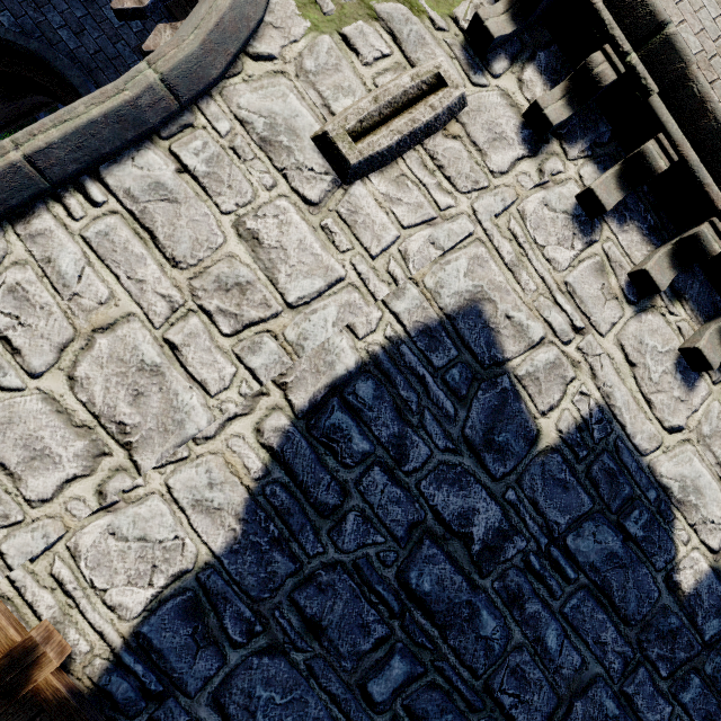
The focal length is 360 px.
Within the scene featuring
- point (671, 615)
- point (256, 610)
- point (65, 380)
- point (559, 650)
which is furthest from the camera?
point (671, 615)

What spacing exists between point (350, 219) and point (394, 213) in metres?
0.43

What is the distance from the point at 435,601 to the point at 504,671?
0.99 metres

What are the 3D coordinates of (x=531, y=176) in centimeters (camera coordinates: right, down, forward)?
(174, -188, 368)

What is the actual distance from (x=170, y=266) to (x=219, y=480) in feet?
6.11

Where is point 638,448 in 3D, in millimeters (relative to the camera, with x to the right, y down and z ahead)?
(2910, 927, 3777)

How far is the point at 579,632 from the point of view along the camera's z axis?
356cm

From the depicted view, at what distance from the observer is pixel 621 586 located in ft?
12.0

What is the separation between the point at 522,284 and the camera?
3.64 meters

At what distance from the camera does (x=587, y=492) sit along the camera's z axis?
3.65 metres

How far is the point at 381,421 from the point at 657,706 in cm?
411

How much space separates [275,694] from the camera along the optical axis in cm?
306

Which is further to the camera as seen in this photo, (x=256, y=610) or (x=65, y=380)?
(x=256, y=610)

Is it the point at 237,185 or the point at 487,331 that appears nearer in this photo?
the point at 237,185

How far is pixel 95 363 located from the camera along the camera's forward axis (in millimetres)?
2918

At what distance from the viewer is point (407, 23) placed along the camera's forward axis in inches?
139

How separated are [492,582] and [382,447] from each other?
1694mm

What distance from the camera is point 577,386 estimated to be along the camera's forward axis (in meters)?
3.69

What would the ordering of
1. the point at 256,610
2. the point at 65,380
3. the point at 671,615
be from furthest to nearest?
the point at 671,615 → the point at 256,610 → the point at 65,380

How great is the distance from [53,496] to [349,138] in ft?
12.6

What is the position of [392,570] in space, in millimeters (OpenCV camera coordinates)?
(292, 1911, 3279)

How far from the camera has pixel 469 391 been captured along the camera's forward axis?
3.49 meters
